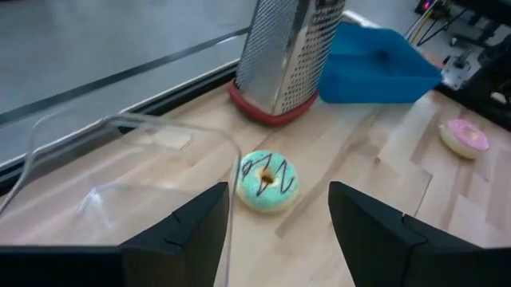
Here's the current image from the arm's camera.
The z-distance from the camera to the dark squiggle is twelve inches.
